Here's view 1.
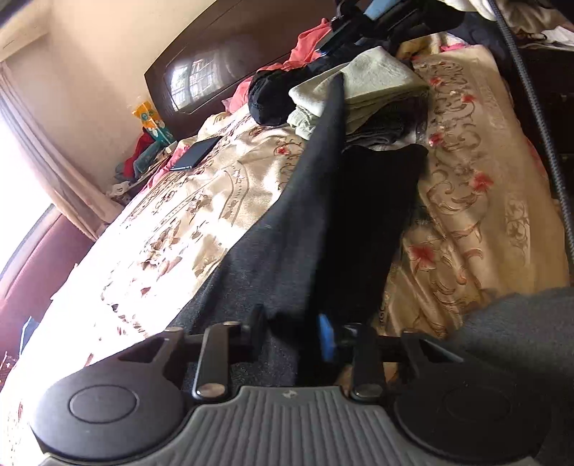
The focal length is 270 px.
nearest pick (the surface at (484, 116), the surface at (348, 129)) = the surface at (484, 116)
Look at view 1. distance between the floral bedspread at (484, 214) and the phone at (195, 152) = 95.6 cm
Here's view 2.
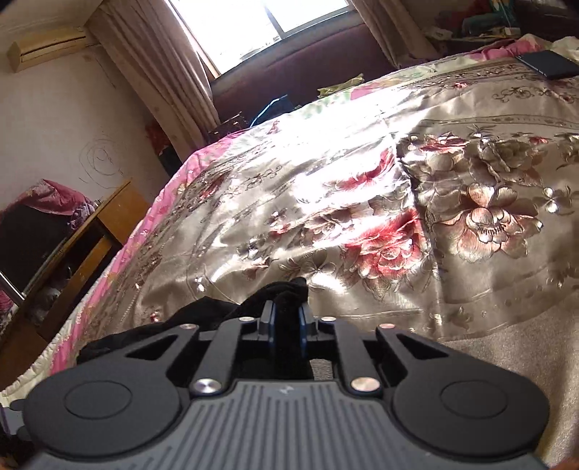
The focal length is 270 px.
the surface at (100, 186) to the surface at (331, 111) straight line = 182.7 cm
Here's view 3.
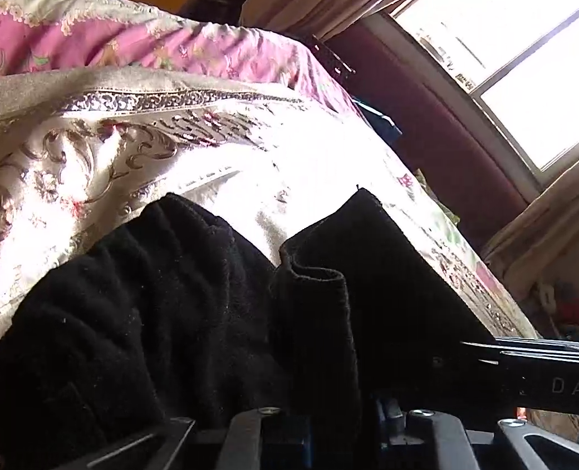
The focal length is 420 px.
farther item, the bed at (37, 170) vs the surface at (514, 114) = the surface at (514, 114)
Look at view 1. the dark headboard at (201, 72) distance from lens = 107.3 cm
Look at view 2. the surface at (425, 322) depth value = 17.4 cm
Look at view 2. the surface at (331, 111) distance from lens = 72.5 cm
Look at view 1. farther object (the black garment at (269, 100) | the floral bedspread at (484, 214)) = the black garment
